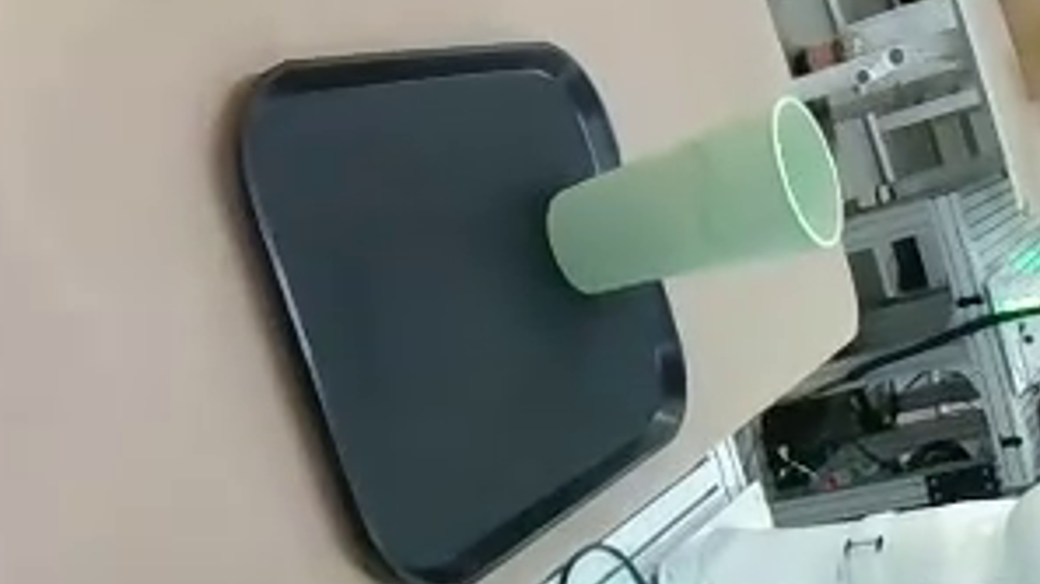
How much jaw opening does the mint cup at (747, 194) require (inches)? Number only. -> 2.8
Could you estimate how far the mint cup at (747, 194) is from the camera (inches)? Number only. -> 26.6
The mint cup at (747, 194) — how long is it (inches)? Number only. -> 6.9
